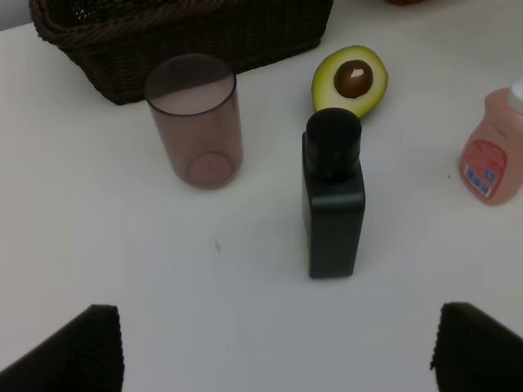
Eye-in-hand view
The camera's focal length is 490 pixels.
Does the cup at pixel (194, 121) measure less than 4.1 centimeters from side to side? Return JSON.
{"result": false}
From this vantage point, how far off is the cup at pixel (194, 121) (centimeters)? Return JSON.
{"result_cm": 34.7}
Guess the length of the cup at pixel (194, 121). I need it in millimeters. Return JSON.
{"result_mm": 111}
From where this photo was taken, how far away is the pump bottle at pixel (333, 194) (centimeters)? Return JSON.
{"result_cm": 29.4}
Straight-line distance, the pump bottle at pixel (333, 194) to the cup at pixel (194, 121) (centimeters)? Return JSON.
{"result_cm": 11.6}
